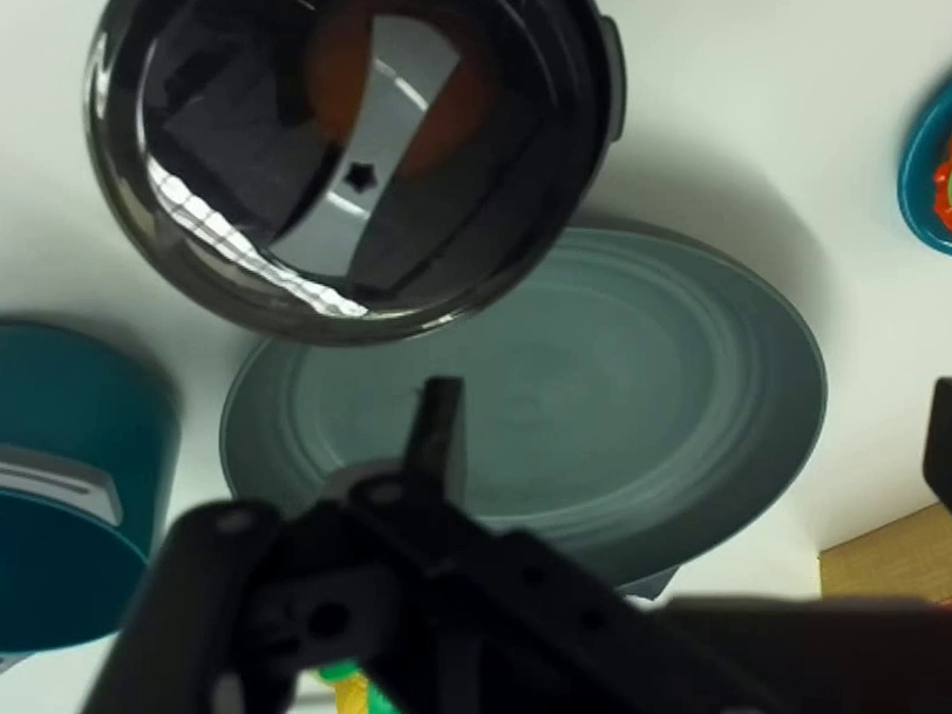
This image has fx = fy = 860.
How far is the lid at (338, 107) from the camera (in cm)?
19.1
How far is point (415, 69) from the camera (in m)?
0.19
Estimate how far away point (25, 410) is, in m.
0.30
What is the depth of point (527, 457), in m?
0.42
